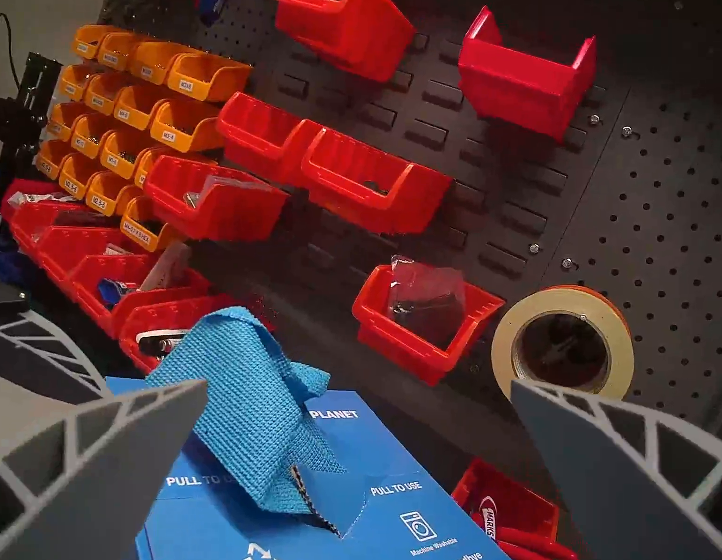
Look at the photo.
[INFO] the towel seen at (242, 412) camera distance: 19.9 centimeters
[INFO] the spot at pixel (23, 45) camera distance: 121.7 centimeters
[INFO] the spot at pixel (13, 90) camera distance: 124.7 centimeters
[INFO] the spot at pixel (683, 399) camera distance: 42.9 centimeters
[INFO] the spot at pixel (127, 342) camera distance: 51.3 centimeters
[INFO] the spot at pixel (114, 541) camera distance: 7.5 centimeters
